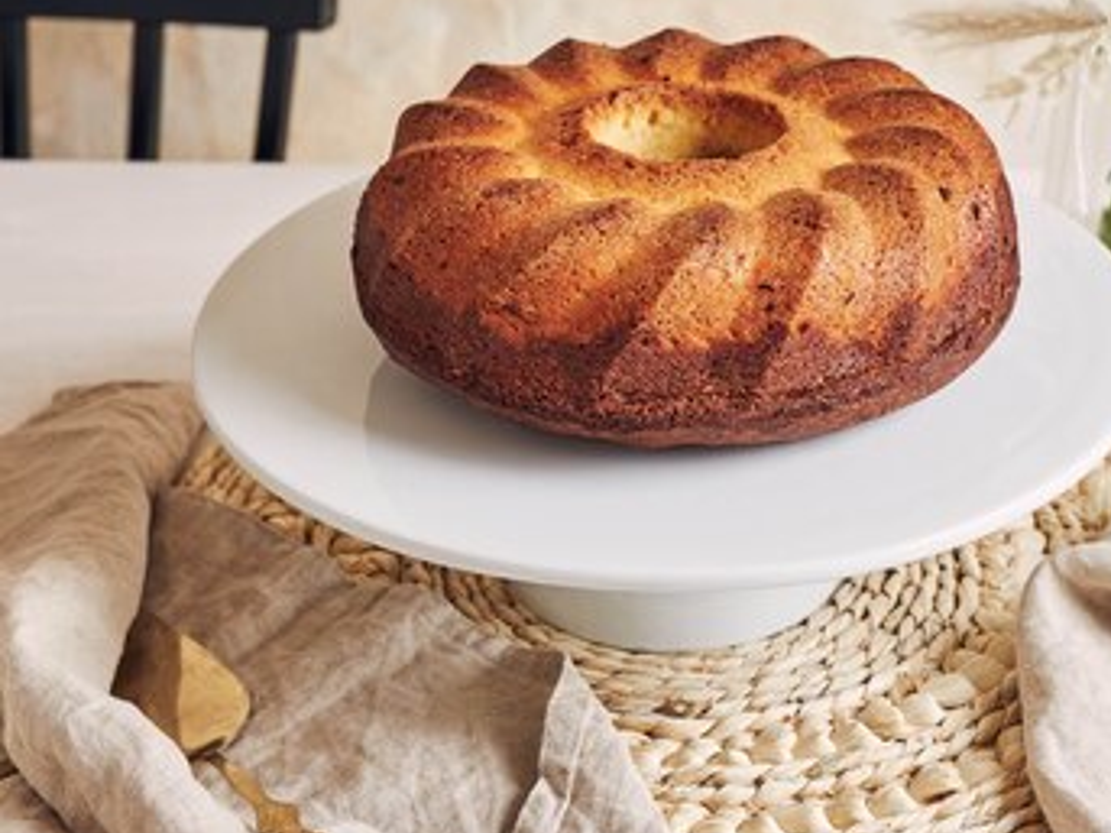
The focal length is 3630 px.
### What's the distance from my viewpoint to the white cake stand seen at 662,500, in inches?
46.4in.

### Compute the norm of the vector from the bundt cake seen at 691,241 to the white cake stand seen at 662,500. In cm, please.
8.5cm.

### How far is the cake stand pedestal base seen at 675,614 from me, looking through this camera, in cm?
123.4cm.

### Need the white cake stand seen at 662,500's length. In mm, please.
292mm.

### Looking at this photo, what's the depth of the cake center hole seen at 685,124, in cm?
131.0cm.

